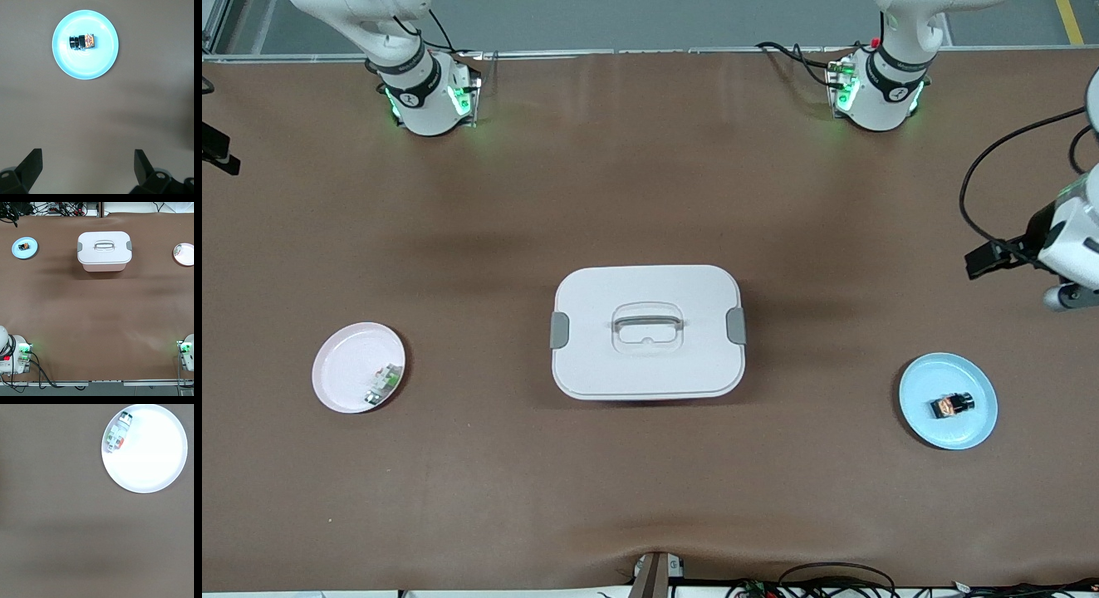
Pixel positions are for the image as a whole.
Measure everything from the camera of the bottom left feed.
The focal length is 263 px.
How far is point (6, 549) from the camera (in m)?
0.632
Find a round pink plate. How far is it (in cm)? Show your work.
Location: (149, 470)
Opposite edges: (113, 417), (175, 479)
Size in the image = sqrt((175 - 113)^2 + (479 - 417)^2) = 88 px
True size: about 18.5 cm
Depth = focal length * true size / size in the image = 263 * 18.5 / 88 = 55.3 cm
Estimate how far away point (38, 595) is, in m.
0.658
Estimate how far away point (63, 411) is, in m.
0.558
